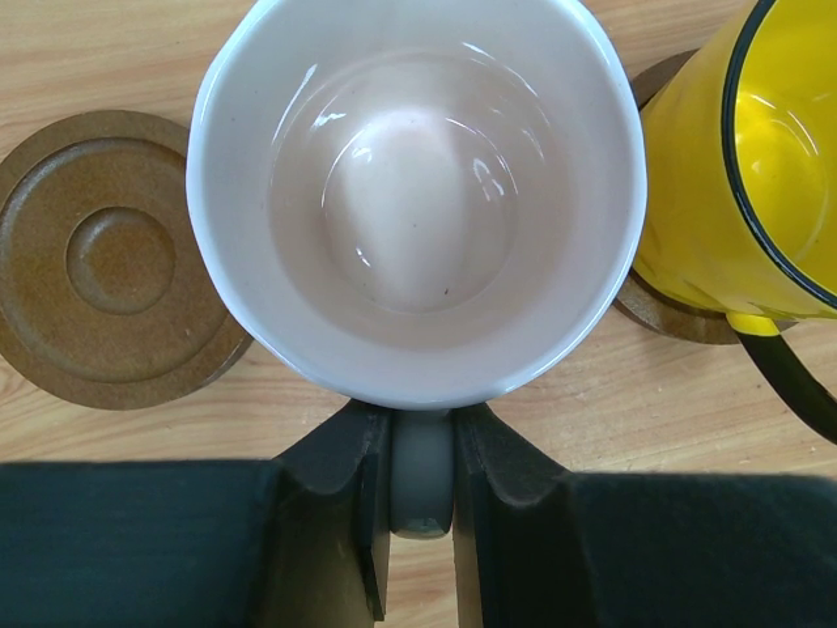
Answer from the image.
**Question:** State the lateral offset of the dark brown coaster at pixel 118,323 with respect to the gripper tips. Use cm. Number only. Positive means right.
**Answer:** -11.5

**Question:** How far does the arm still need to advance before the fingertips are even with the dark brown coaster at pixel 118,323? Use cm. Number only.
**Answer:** 3.5

